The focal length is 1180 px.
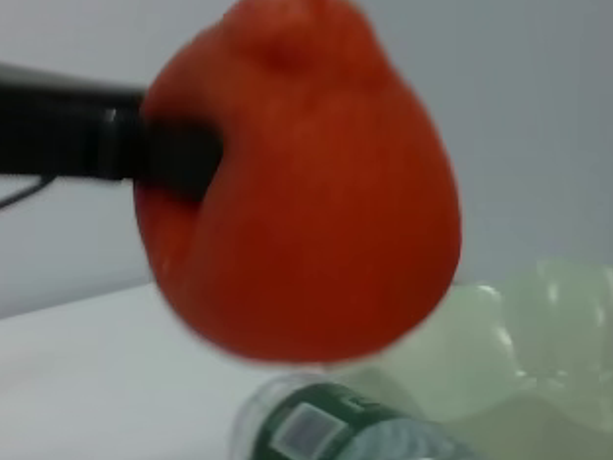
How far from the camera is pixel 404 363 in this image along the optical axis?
56.4cm

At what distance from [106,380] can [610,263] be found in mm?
296

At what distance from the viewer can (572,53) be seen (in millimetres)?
658

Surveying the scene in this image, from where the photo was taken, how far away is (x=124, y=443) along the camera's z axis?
59.1 cm

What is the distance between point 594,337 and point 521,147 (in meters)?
0.163

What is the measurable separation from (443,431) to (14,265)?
0.515 meters

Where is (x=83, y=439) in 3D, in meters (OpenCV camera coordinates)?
(-0.112, 0.105, 0.603)

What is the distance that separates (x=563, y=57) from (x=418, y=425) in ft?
1.040

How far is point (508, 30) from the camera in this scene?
701 mm

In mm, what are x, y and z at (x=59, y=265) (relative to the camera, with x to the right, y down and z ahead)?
(-180, 26, 876)

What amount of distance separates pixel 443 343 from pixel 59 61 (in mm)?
399

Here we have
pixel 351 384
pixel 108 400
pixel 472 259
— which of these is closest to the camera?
pixel 351 384

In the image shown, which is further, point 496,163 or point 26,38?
point 26,38

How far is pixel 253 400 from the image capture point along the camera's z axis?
0.477 metres

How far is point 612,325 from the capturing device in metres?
0.589

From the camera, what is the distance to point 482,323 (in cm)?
59.3

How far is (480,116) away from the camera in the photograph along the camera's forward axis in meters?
0.740

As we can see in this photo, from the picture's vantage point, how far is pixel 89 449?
591 mm

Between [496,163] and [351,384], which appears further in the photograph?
[496,163]

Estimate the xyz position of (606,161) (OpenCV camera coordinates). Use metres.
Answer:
(0.167, -0.038, 0.653)

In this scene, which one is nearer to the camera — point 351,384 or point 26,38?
point 351,384

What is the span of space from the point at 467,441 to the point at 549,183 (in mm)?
304

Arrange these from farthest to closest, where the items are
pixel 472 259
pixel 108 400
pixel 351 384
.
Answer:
1. pixel 472 259
2. pixel 108 400
3. pixel 351 384
